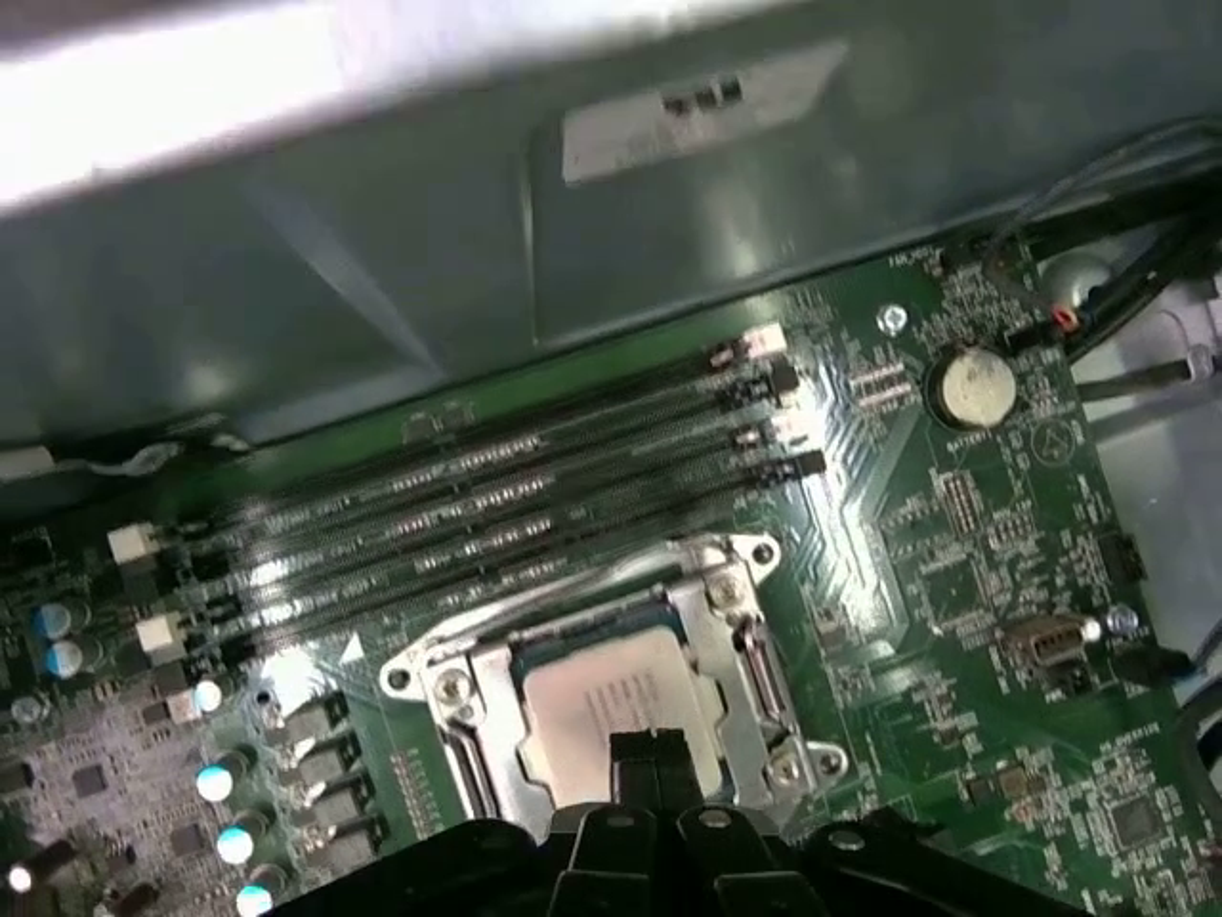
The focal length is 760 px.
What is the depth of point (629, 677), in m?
0.179
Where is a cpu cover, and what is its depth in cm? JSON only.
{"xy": [715, 572], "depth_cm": 18.5}
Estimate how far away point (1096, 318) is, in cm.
21.1
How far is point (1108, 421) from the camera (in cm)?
21.8
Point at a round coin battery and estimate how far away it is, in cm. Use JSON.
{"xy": [969, 388], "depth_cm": 19.2}
